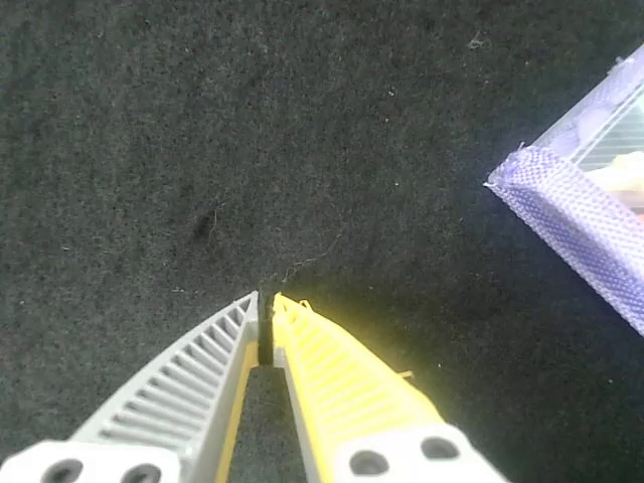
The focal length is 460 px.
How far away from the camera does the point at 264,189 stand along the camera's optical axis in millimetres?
154

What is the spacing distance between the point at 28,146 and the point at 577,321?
0.19 m

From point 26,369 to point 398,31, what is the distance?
171mm

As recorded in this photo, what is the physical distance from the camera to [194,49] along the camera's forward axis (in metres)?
0.15

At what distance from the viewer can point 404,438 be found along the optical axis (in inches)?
3.02

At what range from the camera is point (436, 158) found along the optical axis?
0.14m

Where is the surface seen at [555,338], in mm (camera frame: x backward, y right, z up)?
(-143, 76, -32)

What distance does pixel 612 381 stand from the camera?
0.14m

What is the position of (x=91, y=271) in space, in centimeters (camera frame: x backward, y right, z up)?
(-16.0, -7.7, -1.2)

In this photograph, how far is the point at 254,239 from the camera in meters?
0.15

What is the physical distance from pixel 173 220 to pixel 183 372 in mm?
72

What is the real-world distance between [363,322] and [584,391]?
7.0 centimetres

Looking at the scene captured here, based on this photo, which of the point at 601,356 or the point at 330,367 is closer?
the point at 330,367

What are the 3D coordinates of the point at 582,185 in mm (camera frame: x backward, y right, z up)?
(-116, 68, 13)

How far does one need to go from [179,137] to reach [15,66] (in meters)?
0.07

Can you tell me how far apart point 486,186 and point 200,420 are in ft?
0.36

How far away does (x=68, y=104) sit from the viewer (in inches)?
6.40

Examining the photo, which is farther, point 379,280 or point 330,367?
point 379,280

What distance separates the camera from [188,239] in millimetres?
157

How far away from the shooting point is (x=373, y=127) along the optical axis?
0.15 meters
